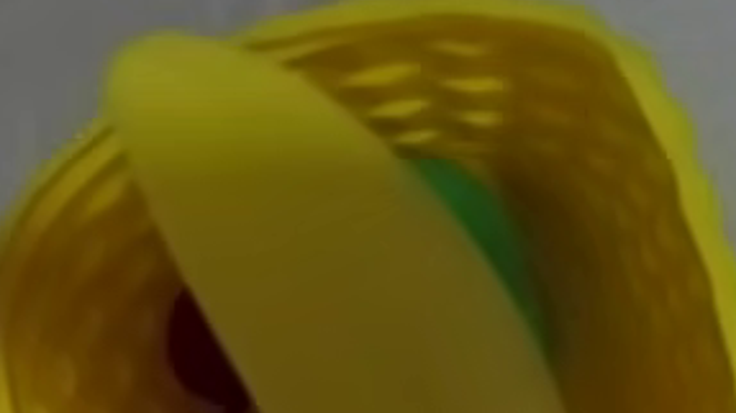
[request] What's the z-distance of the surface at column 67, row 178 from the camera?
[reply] approx. 10.3 inches
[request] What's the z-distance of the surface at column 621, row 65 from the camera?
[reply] approx. 8.7 inches
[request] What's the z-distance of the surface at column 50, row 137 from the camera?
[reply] approx. 16.1 inches
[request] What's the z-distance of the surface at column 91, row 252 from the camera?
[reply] approx. 10.6 inches
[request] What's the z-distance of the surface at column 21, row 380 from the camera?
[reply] approx. 10.2 inches
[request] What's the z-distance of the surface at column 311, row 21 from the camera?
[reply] approx. 9.6 inches
